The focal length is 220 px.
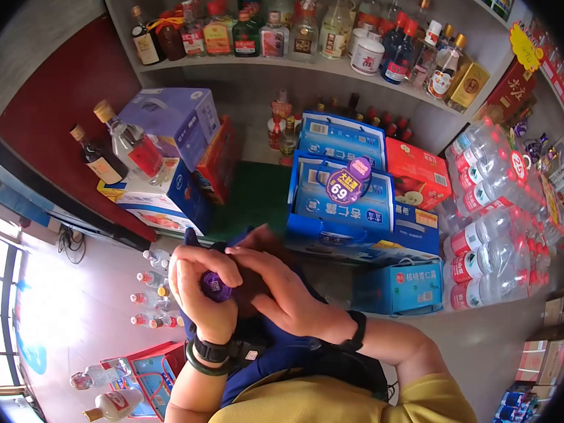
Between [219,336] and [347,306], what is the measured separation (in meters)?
0.66

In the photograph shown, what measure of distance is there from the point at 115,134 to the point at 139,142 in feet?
0.17

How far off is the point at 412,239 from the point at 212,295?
0.53 meters

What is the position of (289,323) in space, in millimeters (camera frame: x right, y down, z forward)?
(10, 136, 239)

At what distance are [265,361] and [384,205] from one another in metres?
0.42

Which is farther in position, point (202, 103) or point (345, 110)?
point (345, 110)

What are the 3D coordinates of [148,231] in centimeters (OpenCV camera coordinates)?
(-52.6, 7.4, 73.4)

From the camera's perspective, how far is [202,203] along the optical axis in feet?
2.18

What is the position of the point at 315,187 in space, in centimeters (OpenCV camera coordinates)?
(7.2, -5.3, 46.4)

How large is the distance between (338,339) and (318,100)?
77.8 centimetres

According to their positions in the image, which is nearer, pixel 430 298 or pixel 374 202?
pixel 374 202

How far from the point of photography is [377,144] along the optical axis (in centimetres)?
52.6

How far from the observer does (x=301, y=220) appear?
0.45 meters

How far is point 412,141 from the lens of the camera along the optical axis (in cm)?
69.9

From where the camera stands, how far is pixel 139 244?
29.78 inches

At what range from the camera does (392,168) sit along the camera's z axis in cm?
46.1

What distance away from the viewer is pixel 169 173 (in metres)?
0.46

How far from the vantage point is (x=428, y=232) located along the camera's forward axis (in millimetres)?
531

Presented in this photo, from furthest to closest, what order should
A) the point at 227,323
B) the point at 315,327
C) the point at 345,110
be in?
the point at 345,110 > the point at 315,327 > the point at 227,323

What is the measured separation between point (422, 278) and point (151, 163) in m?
0.78

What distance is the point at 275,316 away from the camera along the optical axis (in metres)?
0.24

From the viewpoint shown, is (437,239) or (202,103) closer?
(202,103)

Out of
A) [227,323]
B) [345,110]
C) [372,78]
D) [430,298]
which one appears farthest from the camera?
[345,110]
